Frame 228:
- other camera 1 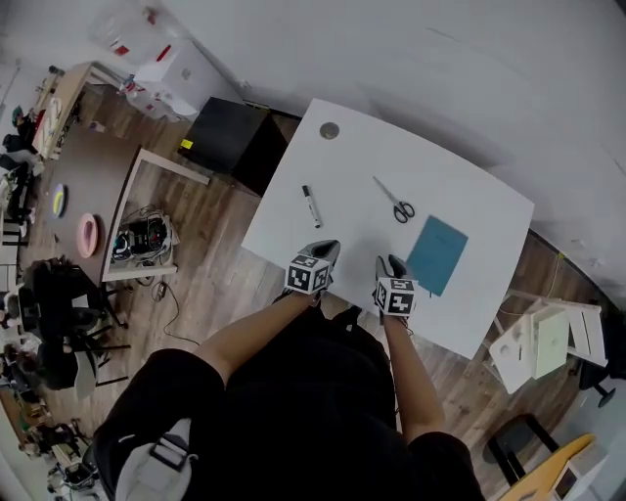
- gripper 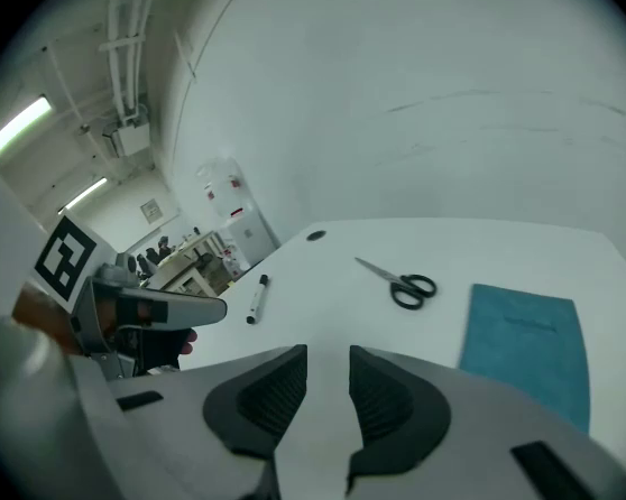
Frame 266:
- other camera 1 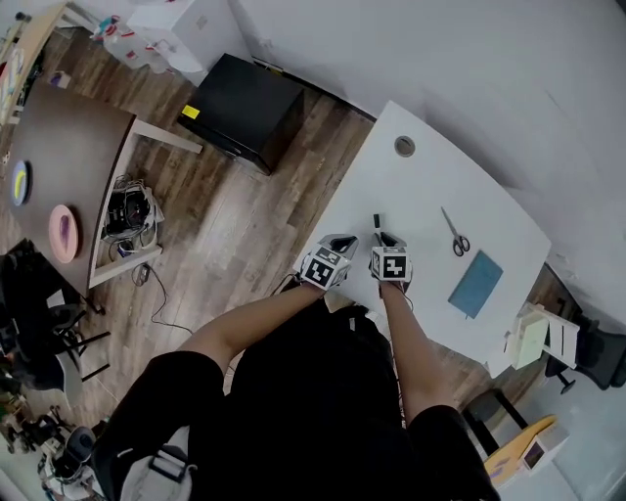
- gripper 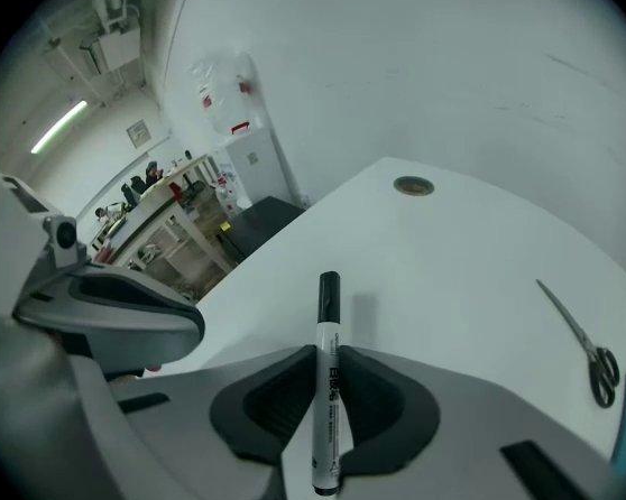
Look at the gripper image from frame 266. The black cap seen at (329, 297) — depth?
12.0 cm
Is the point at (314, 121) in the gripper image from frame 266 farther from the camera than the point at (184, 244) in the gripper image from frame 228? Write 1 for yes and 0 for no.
0
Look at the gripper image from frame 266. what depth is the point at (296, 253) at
20.6 cm
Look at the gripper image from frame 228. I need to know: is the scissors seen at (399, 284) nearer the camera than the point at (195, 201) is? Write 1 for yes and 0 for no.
1
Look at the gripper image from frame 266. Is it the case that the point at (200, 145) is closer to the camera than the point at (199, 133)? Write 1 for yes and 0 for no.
0
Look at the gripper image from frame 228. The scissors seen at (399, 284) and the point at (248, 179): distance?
126.2 cm
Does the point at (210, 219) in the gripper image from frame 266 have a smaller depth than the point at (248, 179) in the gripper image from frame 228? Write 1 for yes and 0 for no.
0
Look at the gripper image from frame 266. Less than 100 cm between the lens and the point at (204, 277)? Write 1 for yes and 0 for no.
0
